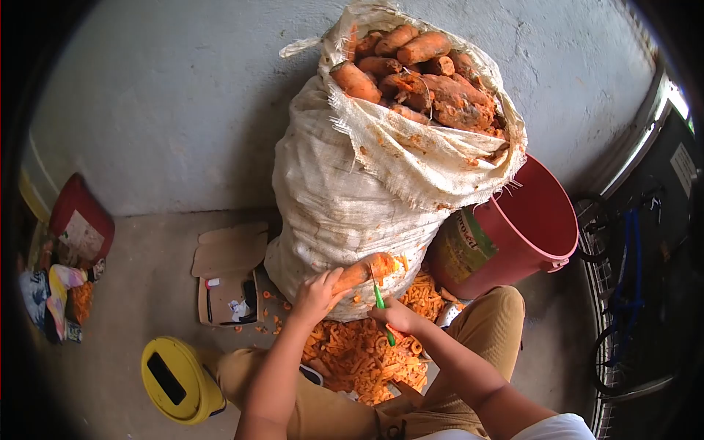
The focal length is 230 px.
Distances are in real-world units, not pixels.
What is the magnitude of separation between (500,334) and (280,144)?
59.3 centimetres

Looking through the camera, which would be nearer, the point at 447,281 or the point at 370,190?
the point at 370,190

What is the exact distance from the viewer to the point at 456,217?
70.4cm

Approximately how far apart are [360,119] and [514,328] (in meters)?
0.496

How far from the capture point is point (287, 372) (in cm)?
30.0

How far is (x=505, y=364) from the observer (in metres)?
0.330

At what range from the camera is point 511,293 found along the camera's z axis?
1.352 feet

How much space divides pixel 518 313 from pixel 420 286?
0.522 m

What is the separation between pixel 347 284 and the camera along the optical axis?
40.7 centimetres

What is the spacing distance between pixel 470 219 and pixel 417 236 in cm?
20.5

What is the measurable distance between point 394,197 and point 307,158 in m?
0.159

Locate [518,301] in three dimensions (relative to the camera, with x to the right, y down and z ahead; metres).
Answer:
(0.352, 0.168, 0.395)

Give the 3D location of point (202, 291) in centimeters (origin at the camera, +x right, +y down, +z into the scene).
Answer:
(-60.9, 25.0, 68.3)

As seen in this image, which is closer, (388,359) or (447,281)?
(388,359)

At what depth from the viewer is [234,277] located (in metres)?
0.780

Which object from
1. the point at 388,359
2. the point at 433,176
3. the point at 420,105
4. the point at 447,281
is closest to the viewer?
the point at 420,105

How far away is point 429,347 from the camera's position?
1.133ft

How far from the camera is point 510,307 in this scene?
0.393 meters

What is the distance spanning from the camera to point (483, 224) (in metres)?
0.556

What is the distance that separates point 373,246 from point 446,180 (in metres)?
0.201

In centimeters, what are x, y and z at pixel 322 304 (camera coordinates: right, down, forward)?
(-6.7, 13.4, 36.8)

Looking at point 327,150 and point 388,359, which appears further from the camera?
point 388,359

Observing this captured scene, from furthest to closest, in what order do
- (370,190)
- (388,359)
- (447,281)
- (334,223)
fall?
1. (447,281)
2. (388,359)
3. (334,223)
4. (370,190)
